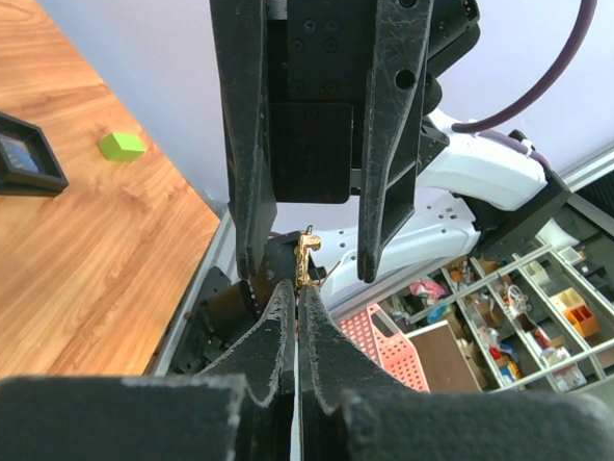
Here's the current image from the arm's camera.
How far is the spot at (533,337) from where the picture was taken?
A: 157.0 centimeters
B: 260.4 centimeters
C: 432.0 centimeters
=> C
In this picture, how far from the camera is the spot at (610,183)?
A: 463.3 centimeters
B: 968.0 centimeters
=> A
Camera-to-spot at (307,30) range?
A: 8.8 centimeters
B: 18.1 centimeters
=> B
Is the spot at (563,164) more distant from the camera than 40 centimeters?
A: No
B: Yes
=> B
